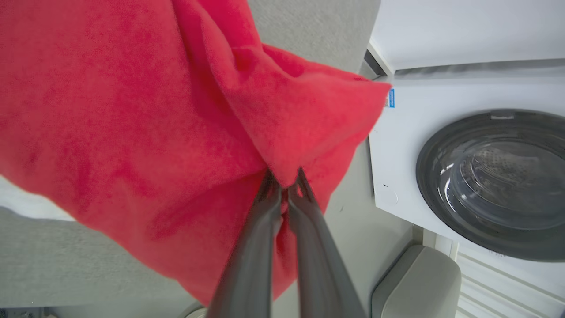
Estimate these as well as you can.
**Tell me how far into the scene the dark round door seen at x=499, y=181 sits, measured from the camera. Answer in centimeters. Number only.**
65.0

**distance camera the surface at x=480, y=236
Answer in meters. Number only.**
0.663

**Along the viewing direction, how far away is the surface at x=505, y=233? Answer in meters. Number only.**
0.630

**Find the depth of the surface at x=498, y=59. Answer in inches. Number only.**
23.3

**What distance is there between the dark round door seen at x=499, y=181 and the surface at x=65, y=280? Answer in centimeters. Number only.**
97.6

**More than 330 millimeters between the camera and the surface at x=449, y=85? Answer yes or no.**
yes

